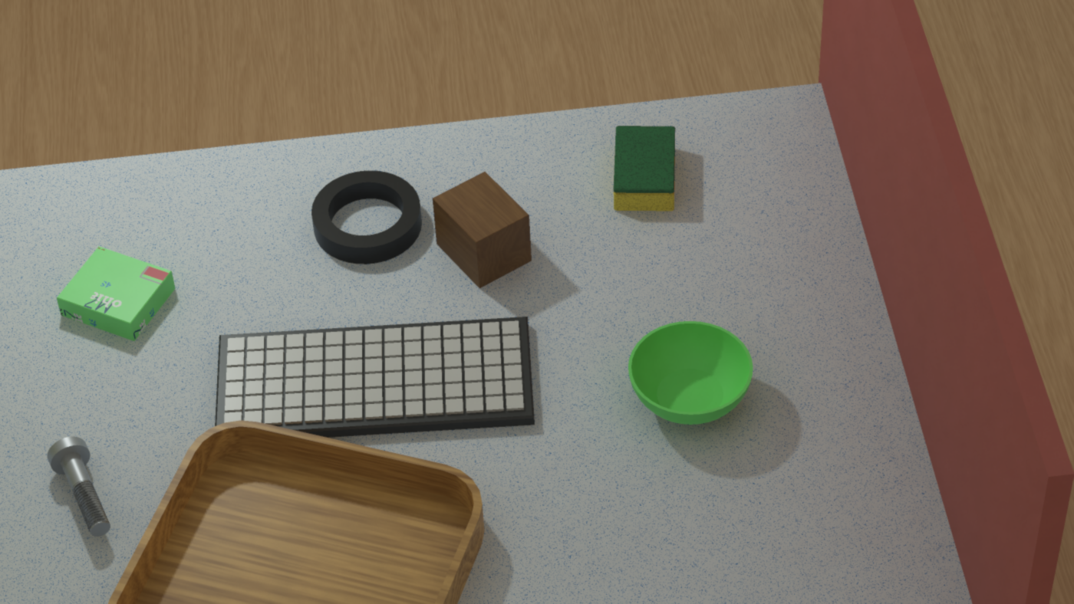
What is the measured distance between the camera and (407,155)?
262.4cm

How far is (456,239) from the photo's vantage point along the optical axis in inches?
97.66

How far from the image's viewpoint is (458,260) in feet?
8.21

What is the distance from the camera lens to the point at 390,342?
2426 mm

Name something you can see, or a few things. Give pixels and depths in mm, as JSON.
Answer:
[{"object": "sponge", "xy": [644, 168], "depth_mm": 2552}, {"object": "bolt", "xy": [73, 466], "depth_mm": 2316}]

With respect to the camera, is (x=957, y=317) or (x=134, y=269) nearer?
(x=957, y=317)

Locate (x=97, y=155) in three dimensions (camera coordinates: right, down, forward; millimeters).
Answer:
(-615, -206, 3514)

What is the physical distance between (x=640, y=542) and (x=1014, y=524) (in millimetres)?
385

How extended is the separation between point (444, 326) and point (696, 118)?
0.40 meters

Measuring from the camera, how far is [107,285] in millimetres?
2474

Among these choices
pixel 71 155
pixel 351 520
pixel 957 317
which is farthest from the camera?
pixel 71 155

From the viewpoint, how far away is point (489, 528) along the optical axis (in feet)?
7.50

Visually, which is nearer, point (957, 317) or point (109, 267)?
point (957, 317)

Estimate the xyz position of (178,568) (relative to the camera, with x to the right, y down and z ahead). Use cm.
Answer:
(-32.3, 24.0, 226.4)

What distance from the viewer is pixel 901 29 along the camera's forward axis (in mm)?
2244

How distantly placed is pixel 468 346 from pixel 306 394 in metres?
0.16

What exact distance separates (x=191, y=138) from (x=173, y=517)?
132.3cm

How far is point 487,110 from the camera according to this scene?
3548 millimetres
